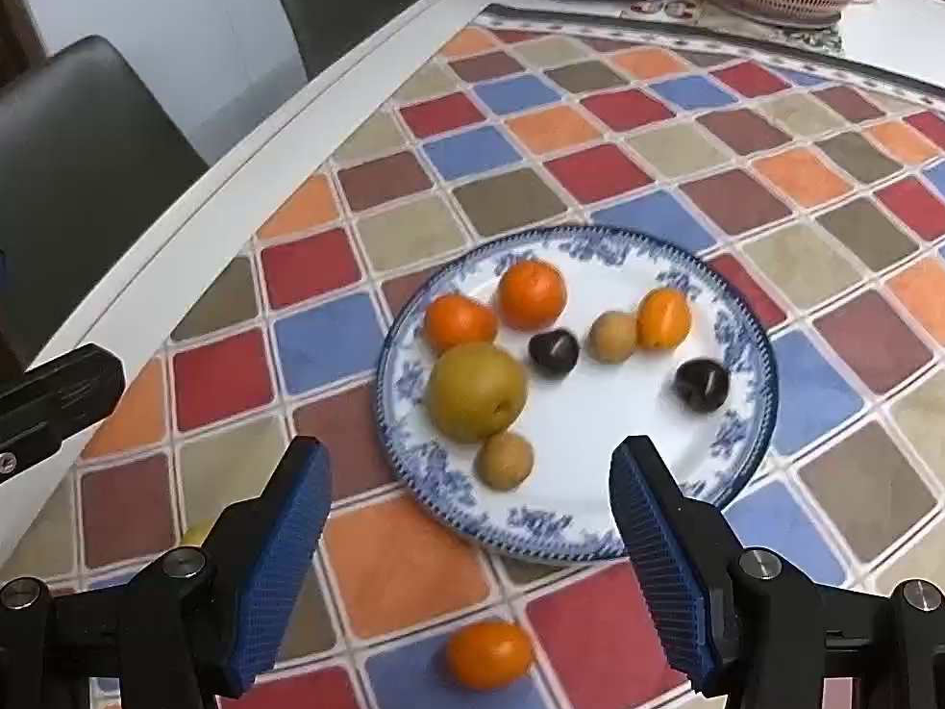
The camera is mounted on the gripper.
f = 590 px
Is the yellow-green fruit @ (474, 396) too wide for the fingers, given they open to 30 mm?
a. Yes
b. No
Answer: a
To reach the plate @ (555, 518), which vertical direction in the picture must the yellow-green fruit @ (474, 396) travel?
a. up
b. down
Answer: b
